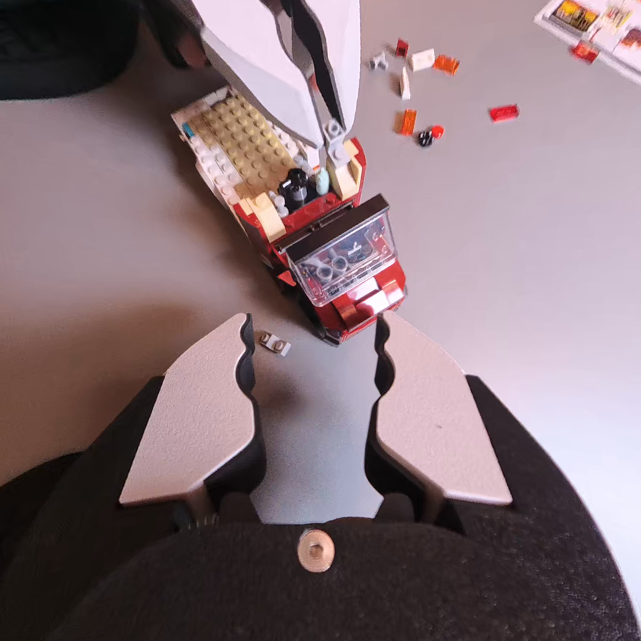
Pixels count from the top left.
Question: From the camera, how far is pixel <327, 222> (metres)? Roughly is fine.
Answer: 0.14 m

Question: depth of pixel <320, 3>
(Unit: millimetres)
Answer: 120 mm

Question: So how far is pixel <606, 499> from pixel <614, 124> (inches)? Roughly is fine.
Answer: 9 in

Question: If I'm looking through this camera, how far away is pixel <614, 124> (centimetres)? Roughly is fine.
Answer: 21 cm

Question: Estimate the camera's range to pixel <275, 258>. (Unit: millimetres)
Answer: 165 mm

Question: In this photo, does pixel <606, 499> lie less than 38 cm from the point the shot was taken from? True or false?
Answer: true

